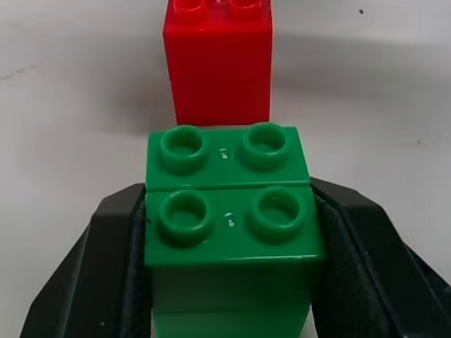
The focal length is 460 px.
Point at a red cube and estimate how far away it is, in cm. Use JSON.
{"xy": [219, 16], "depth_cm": 12.7}
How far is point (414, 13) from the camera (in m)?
0.183
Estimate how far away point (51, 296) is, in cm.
6.7
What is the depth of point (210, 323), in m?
0.093
